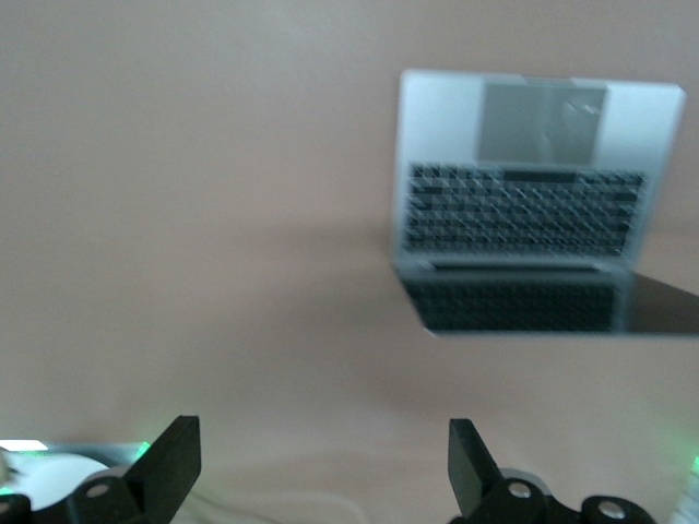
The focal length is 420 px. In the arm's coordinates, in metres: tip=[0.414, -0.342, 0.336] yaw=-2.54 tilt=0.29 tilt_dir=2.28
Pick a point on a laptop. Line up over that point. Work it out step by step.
Laptop: at (535, 202)
Spot straight below the gripper: (332, 210)
Error right in the image ≈ 0.232 m
Error up in the image ≈ 0.004 m
Image right, in the arm's axes = (cos(yaw), sin(yaw)) = (cos(-2.54), sin(-2.54)) = (-0.824, -0.566)
Image up, in the arm's axes = (-sin(yaw), cos(yaw)) = (0.566, -0.824)
Move = error right × image right + error up × image up = 0.232 × (-0.824, -0.566) + 0.004 × (0.566, -0.824) = (-0.189, -0.135) m
New position = tip + move = (0.414, -0.342) + (-0.189, -0.135) = (0.225, -0.477) m
Distance to move = √((-0.189)² + (-0.135)²) = 0.232 m
Lined up to begin with (within 0.02 m)? 0.232 ≥ 0.02, so no
